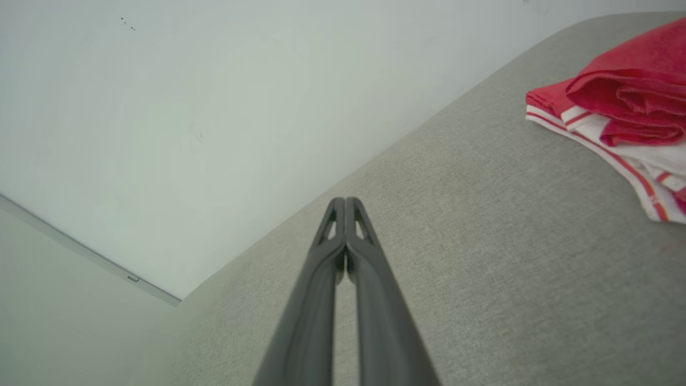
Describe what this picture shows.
A closed dark gripper points over a grey speckled surface beside a pale upright panel, with red and white cloth folded at the right edge.
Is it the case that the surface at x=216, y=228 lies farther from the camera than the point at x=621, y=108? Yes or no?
Yes
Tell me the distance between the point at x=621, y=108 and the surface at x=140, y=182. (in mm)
959 mm
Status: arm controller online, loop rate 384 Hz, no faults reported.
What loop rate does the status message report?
384 Hz
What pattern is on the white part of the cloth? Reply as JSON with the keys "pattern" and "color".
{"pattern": "stripes", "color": "red"}
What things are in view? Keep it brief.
Gripper, folded cloth, grey surface, pale panel
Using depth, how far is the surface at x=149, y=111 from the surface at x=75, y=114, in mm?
212 mm
